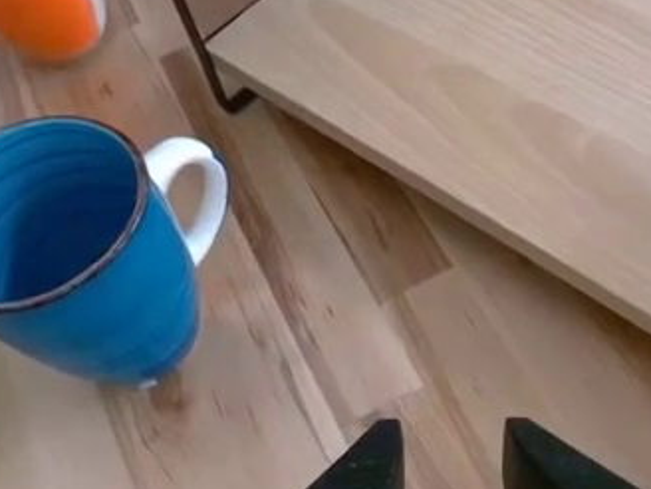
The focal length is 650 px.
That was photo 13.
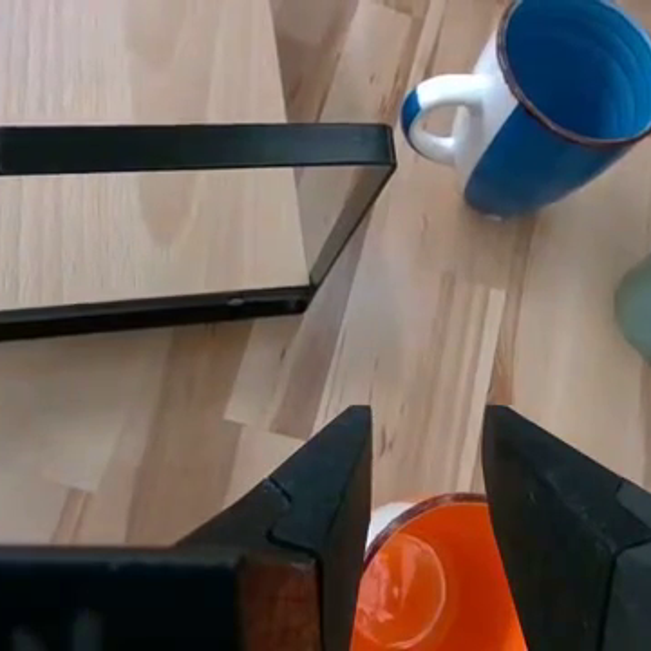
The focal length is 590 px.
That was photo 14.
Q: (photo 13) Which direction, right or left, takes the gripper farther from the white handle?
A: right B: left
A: A
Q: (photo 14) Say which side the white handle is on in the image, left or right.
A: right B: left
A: A
